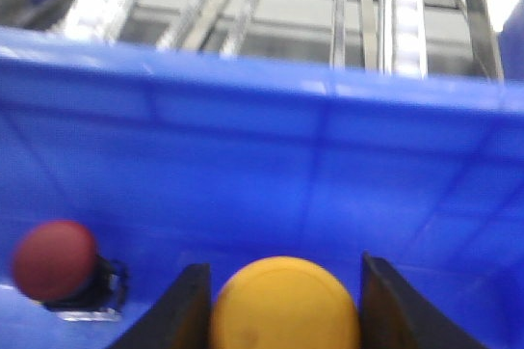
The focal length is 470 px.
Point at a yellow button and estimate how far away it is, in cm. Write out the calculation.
Pixel: (286, 332)
Endpoints: (210, 333), (359, 333)
Size in pixels = 359 - 210 = 149 px
Real size ≈ 3.3 cm
Depth = focal length · real size / size in pixels = 470 · 3.3 / 149 = 10.4 cm
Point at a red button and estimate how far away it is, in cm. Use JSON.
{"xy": [54, 259], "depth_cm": 21.9}
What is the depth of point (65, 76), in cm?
18.0
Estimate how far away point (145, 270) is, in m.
0.291
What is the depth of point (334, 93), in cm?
17.5
